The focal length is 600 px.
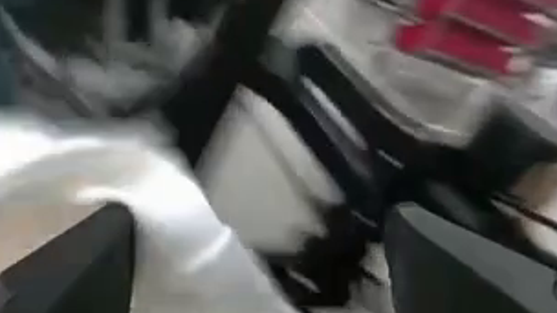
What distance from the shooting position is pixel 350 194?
0.647 metres

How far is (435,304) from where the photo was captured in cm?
9.0

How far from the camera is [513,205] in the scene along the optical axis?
0.563 metres

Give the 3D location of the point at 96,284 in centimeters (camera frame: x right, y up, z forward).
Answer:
(-2.4, -1.7, 7.8)

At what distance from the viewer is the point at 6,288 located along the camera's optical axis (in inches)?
2.69

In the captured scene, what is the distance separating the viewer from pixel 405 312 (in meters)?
0.099

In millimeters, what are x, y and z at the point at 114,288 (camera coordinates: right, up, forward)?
(-24, -20, 87)

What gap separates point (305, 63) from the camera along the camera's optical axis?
29.87 inches

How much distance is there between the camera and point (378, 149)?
637 mm

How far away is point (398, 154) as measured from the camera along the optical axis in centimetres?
61.0

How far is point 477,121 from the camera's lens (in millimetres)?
558
